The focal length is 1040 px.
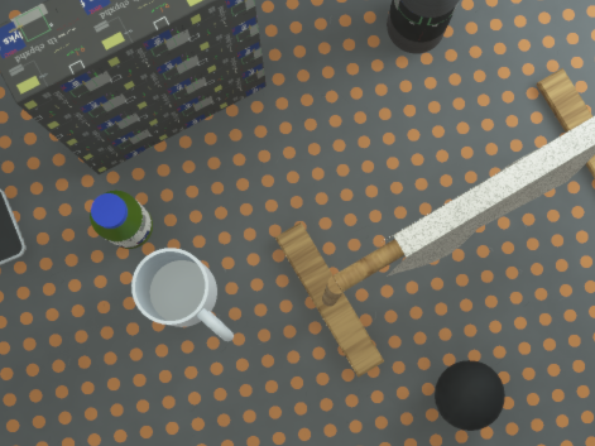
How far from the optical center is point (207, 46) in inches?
33.14

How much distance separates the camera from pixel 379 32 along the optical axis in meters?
1.061

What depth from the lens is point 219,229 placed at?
1.037 meters

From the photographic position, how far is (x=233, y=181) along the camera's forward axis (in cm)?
104.3

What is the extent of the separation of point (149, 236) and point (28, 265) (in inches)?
4.82

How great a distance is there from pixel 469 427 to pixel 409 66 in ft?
1.201

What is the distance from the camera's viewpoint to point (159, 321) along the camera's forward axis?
3.055 ft

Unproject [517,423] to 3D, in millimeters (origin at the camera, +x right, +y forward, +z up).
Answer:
(217, 1012, -198)

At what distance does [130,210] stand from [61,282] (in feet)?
0.455

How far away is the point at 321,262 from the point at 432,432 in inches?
7.88

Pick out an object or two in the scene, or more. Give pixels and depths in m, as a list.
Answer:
- box [135,52]: 0.772 m
- ball [469,396]: 0.950 m
- bottle [121,220]: 0.924 m
- mug [177,291]: 1.026 m

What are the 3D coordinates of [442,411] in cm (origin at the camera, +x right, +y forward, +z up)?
(13.7, 96.9, -17.7)

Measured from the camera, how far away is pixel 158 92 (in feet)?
2.924

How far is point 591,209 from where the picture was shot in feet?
3.406

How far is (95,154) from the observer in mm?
970
